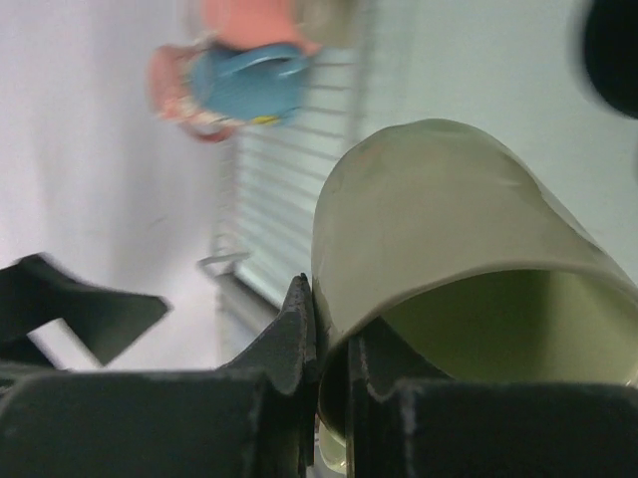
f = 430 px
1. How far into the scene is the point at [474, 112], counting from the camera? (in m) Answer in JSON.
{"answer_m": 0.358}
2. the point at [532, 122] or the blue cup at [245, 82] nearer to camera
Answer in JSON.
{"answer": "point at [532, 122]"}
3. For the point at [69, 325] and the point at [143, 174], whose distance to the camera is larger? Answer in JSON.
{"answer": "point at [143, 174]"}
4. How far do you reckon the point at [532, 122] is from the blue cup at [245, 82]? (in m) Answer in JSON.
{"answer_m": 0.279}
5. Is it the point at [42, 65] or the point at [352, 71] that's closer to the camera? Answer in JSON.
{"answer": "point at [352, 71]"}
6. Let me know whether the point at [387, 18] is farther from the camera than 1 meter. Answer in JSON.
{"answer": false}
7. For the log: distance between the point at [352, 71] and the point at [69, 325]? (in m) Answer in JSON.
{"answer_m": 0.365}
